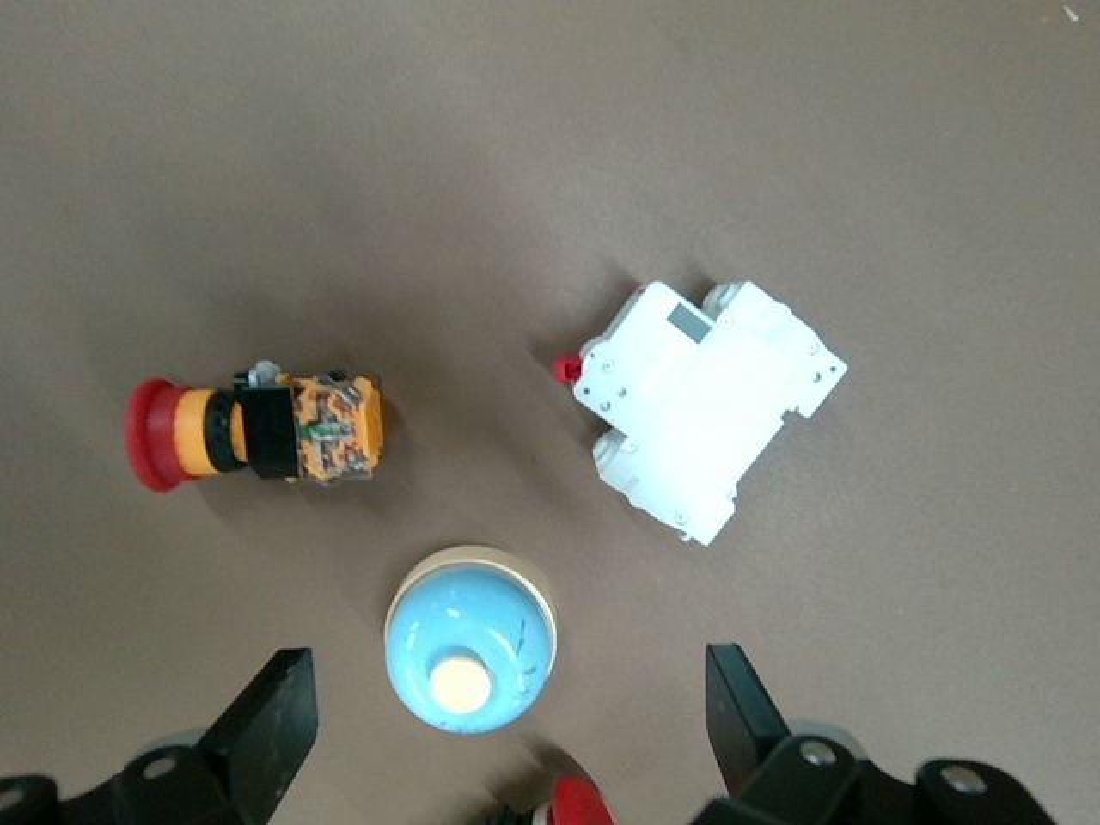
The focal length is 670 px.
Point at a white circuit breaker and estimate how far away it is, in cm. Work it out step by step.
Location: (708, 404)
Edge pixels: (612, 488), (765, 294)
Size in pixels = √((765 - 612)² + (488 - 294)²) = 247 px
True size ≈ 7.7 cm
Depth = focal length · true size / size in pixels = 670 · 7.7 / 247 = 20.9 cm
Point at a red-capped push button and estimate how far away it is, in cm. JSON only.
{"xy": [258, 430], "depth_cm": 21.4}
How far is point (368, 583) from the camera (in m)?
0.25
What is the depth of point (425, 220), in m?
0.23
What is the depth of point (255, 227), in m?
0.23
